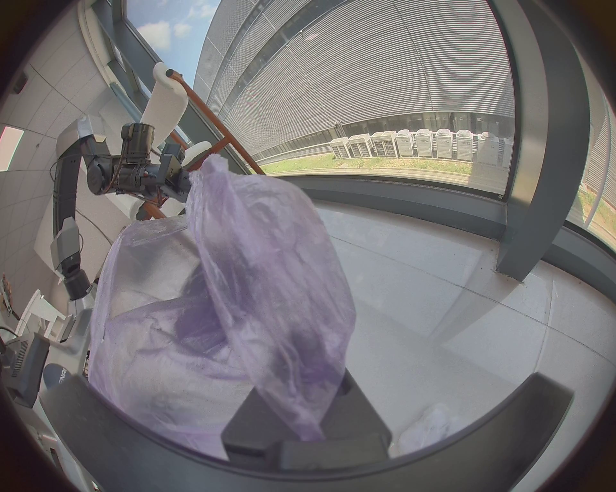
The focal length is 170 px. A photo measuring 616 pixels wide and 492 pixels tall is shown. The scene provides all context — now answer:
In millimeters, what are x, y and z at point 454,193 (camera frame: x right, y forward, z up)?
(337, 294, 120)

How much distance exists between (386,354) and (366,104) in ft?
1.762

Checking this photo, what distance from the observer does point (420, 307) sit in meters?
0.255

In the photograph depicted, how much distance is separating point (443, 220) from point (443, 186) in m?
0.093

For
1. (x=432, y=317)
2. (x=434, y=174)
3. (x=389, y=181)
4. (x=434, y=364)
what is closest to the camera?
(x=434, y=364)

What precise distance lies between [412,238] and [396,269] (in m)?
0.090

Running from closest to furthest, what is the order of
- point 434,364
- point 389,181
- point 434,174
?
point 434,364 → point 434,174 → point 389,181

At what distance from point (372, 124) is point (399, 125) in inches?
2.84

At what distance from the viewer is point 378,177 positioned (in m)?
0.458

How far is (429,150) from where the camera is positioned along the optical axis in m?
0.295

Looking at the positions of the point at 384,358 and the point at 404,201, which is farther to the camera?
the point at 404,201

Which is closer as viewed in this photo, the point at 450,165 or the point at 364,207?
the point at 450,165

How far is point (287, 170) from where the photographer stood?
824mm

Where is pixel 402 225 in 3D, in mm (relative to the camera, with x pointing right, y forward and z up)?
(239, 380, 52)

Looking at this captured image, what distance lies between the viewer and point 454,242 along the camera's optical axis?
28.3 cm

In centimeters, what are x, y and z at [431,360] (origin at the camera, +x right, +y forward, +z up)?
(19.9, 19.5, -18.2)

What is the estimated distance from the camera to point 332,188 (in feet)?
1.798

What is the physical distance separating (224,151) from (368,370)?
1375 mm

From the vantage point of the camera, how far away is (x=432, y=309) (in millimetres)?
242

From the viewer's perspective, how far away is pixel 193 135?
0.859 metres

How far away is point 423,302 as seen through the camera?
257 millimetres

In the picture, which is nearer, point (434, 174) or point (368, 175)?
point (434, 174)

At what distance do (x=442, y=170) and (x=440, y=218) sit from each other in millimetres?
118
